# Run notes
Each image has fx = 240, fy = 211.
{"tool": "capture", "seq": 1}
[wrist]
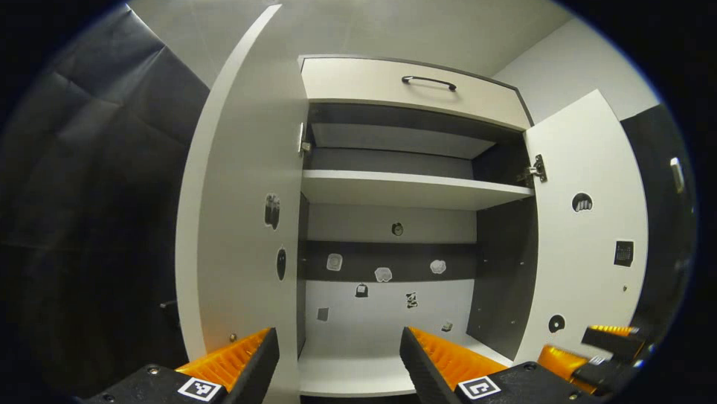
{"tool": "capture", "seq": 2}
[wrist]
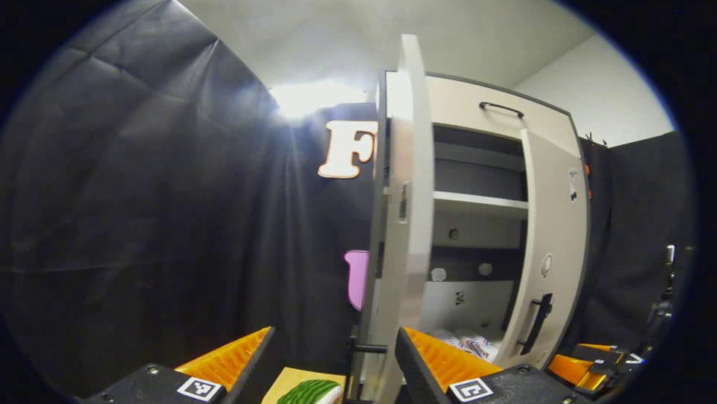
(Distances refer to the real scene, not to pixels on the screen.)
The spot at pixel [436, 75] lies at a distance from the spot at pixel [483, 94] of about 11.9 cm.
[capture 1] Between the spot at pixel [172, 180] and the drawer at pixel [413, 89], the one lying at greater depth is the spot at pixel [172, 180].
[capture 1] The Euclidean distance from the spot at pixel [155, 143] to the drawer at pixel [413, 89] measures 69.7 cm.
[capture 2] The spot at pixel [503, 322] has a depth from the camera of 61.4 cm.
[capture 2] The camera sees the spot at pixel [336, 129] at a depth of 105.3 cm.
